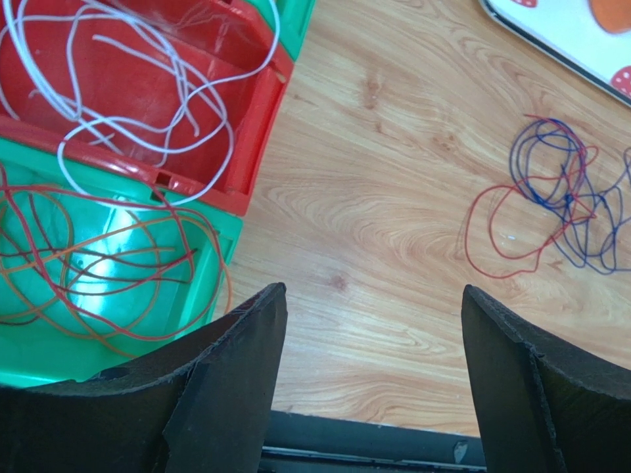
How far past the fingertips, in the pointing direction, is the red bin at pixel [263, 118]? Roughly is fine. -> Still 18 centimetres.
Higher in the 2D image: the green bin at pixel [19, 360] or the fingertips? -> The fingertips are higher in the 2D image.
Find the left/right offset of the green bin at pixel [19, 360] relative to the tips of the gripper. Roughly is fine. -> Probably 19 centimetres left.
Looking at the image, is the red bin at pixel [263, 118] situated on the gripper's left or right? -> Hmm, left.
